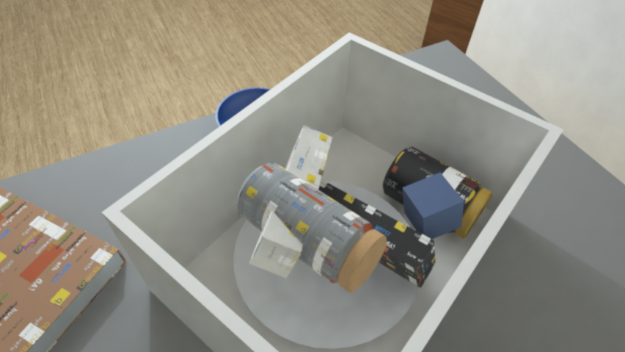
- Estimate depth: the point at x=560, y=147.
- Depth: 715 millimetres.
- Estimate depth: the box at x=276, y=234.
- Depth: 397 millimetres.
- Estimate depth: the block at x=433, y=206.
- Depth: 460 millimetres.
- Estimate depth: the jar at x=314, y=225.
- Depth: 397 millimetres.
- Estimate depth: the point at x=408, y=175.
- Depth: 576 millimetres.
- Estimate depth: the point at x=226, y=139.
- Depth: 489 millimetres.
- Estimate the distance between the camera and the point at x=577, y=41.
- 742 millimetres, roughly.
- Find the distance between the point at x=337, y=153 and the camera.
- Approximately 691 millimetres.
